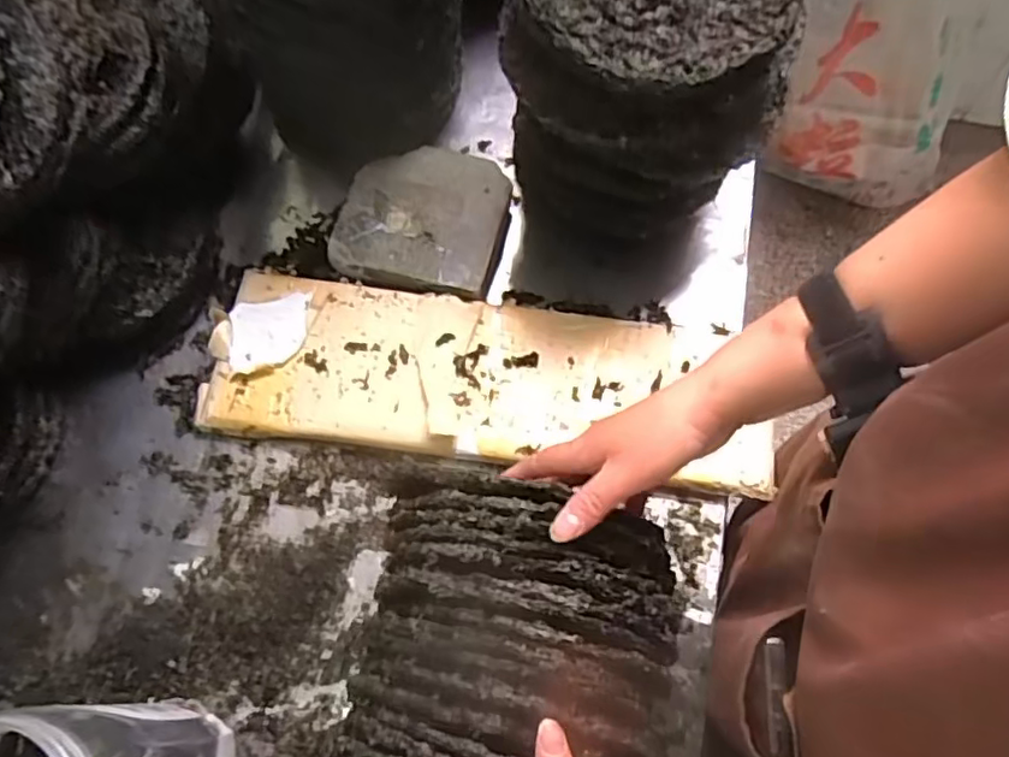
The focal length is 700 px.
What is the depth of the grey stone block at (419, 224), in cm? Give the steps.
Edge pixels: (334, 224), (508, 223)
Real size ≈ 16.8 cm
Apparent size = √((508 - 334)² + (224 - 223)²) = 174 px
Distance from the camera = focal length · real size / apparent size = 700 · 16.8 / 174 = 67.6 cm
